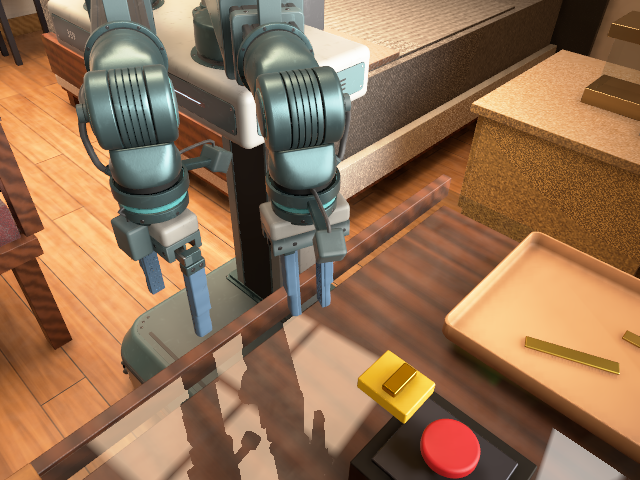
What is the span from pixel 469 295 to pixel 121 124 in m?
0.53

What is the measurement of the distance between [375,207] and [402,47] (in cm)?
67.0

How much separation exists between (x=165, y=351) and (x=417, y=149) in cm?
148.0

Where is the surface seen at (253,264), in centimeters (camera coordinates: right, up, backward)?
(-18.3, -6.7, -143.0)

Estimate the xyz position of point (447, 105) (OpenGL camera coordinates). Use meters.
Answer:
(0.591, 0.624, -2.415)

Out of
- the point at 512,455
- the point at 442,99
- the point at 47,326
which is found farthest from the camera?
the point at 442,99

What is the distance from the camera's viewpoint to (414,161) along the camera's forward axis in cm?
260.3

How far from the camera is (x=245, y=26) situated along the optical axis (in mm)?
510

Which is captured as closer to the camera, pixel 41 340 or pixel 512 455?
pixel 512 455

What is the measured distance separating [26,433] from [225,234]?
98.5cm

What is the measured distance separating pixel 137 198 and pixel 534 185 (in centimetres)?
152.6

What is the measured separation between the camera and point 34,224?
1.43 m

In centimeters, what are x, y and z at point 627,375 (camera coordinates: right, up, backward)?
(40.2, -17.7, -68.1)

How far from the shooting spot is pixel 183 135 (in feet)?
6.91

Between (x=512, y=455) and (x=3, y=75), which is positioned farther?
(x=3, y=75)

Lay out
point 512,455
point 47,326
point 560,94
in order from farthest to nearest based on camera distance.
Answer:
point 560,94 → point 47,326 → point 512,455

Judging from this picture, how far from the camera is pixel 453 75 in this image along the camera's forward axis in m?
2.37

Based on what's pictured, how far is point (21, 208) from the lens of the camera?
4.525 feet

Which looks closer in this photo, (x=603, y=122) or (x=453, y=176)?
(x=603, y=122)

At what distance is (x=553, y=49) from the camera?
3.03 m

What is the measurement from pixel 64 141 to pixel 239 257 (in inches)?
67.73

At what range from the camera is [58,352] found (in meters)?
1.67

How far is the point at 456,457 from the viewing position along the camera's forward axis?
48.9 centimetres
